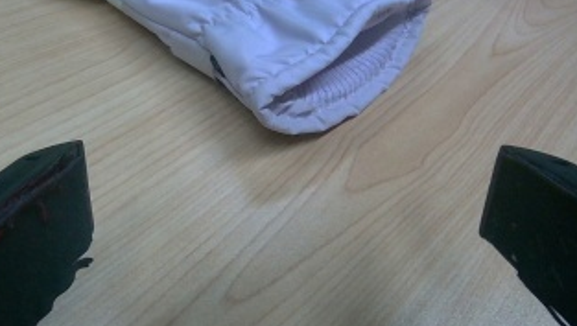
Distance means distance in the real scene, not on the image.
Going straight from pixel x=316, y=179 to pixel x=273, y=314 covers 5.2 cm.
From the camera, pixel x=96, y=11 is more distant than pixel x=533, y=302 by 7.9 cm.
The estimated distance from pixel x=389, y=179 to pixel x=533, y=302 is 5.6 cm.
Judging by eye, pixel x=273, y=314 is 11.7 cm from the camera.
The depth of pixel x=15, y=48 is 18.1 cm.
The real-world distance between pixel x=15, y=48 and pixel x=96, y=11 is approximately 4.8 cm.
